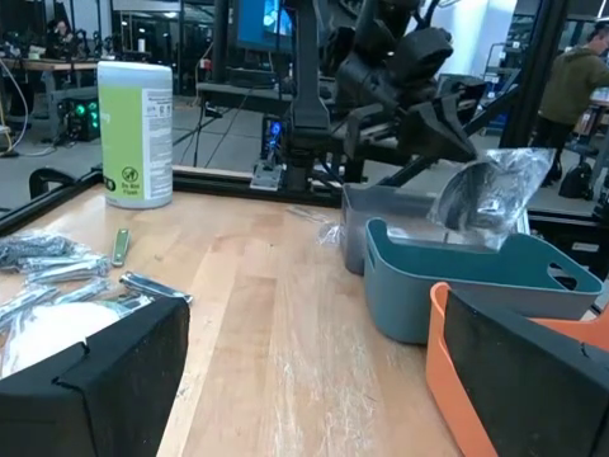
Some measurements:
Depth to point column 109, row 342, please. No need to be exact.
7 centimetres, roughly.
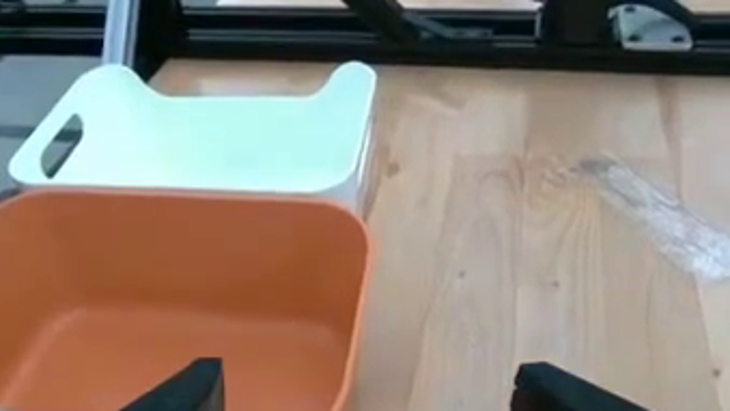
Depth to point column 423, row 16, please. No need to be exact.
65 centimetres, roughly.
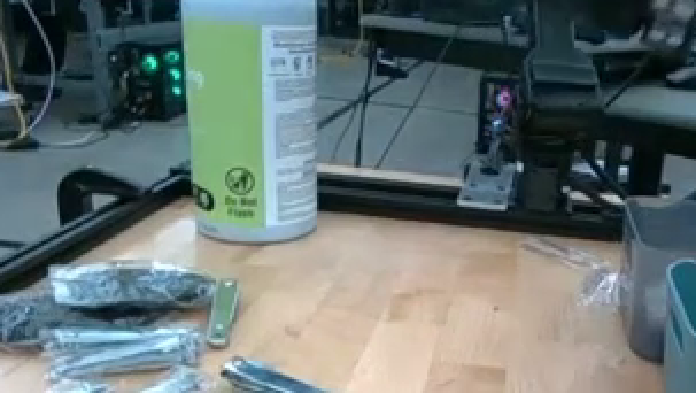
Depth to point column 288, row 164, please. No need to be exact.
66 centimetres, roughly.
